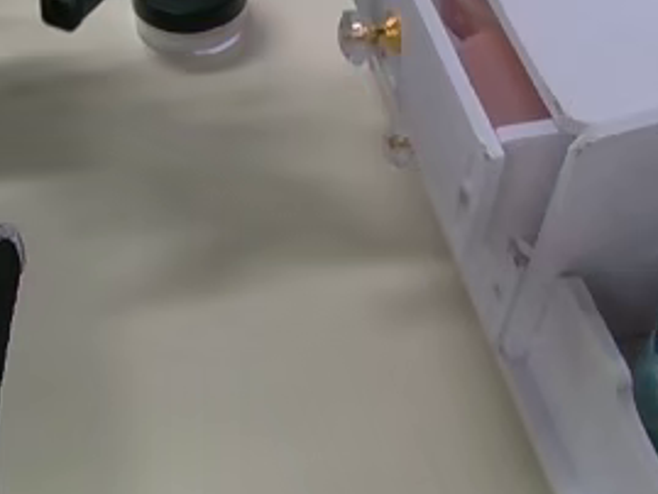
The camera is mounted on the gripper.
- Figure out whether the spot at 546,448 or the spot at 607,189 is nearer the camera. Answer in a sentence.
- The nearer one is the spot at 607,189.
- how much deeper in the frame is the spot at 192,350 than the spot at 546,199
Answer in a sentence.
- It's 6.9cm deeper.
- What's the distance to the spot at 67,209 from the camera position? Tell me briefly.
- Maybe 37.4cm.
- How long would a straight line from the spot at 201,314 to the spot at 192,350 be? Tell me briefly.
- approx 1.5cm
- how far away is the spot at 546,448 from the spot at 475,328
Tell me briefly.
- Close to 5.4cm.
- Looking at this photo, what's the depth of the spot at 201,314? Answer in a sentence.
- The spot at 201,314 sits about 35.0cm away.
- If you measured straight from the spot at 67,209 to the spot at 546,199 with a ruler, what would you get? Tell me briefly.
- Roughly 19.3cm.
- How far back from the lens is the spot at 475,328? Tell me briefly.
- About 35.2cm from the camera.
